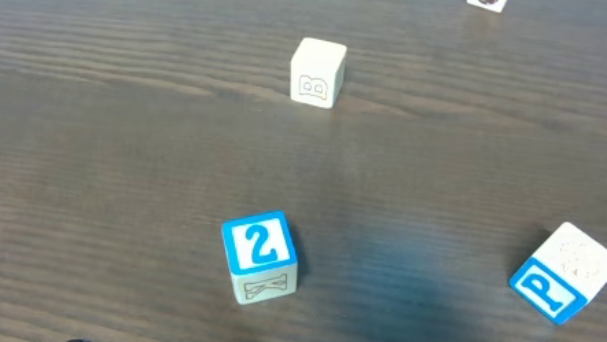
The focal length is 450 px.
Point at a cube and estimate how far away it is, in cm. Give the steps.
Position in the image: (571, 267)
Endpoints: (535, 306), (595, 240)
Span in pixels = sqrt((595 - 535)^2 + (306 - 240)^2) = 89 px
True span: about 4.1 cm
Distance = focal length * true span / span in pixels = 450 * 4.1 / 89 = 20.7 cm
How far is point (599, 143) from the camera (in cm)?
28.8
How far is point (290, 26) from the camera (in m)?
0.357
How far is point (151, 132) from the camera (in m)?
0.285
